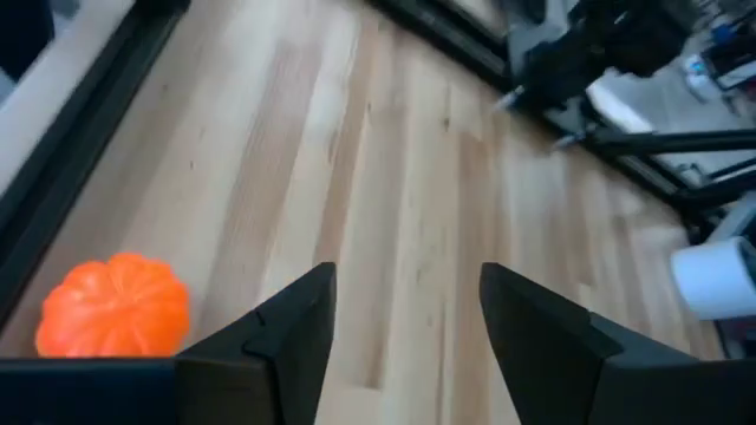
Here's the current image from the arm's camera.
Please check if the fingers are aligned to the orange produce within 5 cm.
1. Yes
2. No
2
